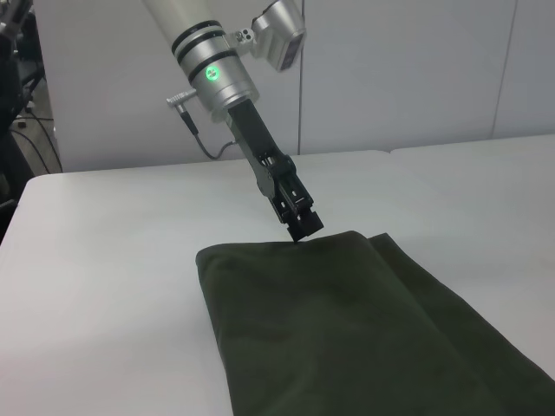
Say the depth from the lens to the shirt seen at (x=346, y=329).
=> 47.6 cm
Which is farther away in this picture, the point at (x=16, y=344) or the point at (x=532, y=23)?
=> the point at (x=532, y=23)
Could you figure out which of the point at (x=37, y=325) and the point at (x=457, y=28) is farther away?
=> the point at (x=457, y=28)
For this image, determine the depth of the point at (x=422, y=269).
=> 57.2 cm
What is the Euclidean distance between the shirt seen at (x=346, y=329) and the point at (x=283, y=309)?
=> 6.3 cm
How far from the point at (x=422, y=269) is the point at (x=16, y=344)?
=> 40.3 cm
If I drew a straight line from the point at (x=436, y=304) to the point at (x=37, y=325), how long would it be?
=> 37.7 cm
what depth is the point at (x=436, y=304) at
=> 51.8 cm
